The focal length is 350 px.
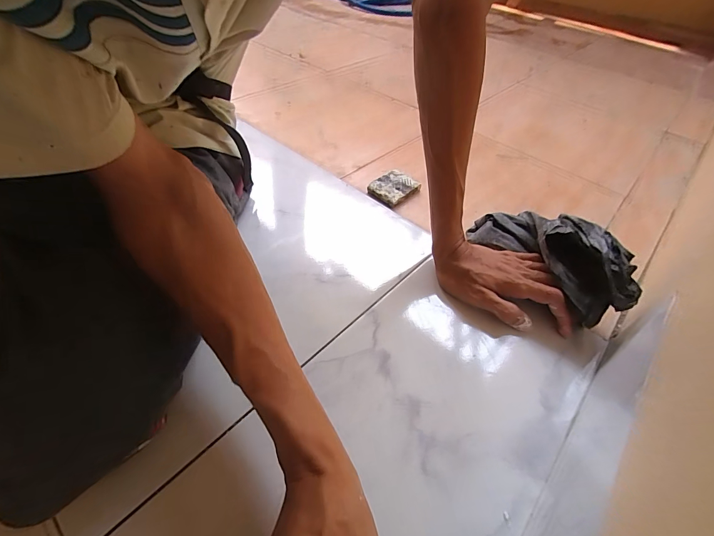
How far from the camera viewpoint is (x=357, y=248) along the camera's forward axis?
2.134 ft

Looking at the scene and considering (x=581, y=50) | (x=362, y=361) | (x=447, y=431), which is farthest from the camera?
(x=581, y=50)

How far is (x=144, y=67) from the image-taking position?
0.259m

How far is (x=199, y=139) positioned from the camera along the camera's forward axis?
455mm

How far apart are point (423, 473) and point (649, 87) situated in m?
1.436

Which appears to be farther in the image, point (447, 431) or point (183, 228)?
point (447, 431)

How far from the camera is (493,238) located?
0.495 m

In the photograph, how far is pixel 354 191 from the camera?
0.654m

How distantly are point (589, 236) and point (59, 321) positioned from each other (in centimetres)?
54.3

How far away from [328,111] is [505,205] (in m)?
0.481

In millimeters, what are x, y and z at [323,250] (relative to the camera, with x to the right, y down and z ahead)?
(-63, -32, 652)

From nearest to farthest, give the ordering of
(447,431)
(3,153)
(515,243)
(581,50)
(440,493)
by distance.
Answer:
(3,153) < (440,493) < (447,431) < (515,243) < (581,50)

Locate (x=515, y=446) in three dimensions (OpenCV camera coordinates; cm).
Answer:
(15.0, 16.9, 33.4)

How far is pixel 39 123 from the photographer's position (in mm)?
214

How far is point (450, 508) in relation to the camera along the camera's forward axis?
0.963ft

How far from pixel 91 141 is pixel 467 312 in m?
0.395

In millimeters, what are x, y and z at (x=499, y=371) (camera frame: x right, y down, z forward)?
(159, 115, 394)

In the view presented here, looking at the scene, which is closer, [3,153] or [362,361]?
[3,153]

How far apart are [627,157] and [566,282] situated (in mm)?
600

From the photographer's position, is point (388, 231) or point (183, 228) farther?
point (388, 231)

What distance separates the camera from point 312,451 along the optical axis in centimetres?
22.0

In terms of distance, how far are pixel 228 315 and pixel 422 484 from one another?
8.64 inches

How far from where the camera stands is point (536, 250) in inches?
18.67
